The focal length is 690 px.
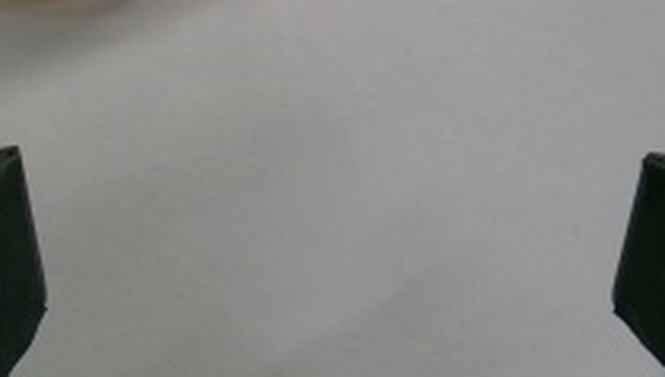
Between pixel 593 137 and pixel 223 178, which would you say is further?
pixel 593 137

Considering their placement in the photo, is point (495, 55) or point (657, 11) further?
point (657, 11)

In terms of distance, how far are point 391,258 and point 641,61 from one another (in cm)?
11.7

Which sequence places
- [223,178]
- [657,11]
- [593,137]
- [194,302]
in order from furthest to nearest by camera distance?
[657,11] → [593,137] → [223,178] → [194,302]

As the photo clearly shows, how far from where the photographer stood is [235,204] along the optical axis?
0.173 m

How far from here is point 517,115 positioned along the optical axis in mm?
207

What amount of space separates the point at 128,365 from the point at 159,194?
0.047 metres

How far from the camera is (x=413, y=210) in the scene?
0.179m

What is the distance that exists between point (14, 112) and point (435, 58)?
123 millimetres

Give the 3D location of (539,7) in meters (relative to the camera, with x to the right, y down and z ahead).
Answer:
(0.069, -0.060, 0.240)

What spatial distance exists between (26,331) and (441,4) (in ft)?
0.598

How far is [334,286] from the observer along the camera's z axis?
0.162 metres

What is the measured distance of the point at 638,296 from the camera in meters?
0.094

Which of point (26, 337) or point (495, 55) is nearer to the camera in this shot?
point (26, 337)

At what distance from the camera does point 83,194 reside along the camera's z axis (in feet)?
0.550

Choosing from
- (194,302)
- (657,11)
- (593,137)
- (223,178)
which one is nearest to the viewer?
(194,302)

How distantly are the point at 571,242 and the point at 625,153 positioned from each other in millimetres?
39

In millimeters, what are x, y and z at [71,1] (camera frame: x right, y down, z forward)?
(-80, -57, 211)

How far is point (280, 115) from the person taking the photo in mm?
193

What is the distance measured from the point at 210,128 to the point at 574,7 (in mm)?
134

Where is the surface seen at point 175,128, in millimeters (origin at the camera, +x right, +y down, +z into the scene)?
(-43, -16, 185)

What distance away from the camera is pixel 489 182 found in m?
0.189

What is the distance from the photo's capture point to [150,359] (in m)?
0.144
